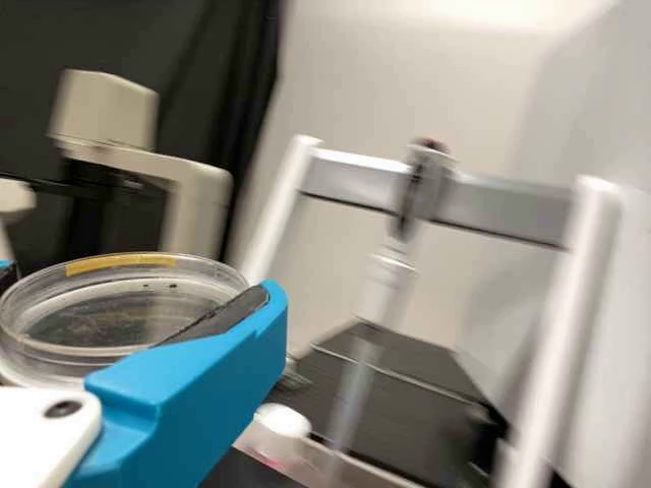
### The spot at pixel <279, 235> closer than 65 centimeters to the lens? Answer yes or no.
Yes

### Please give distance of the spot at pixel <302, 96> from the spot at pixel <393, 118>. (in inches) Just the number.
9.8

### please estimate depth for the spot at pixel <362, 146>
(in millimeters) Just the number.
1111

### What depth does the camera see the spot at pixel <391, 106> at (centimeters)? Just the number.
108.7

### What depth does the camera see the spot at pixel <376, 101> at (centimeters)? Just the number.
110.0

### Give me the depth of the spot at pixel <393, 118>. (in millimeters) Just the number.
1085

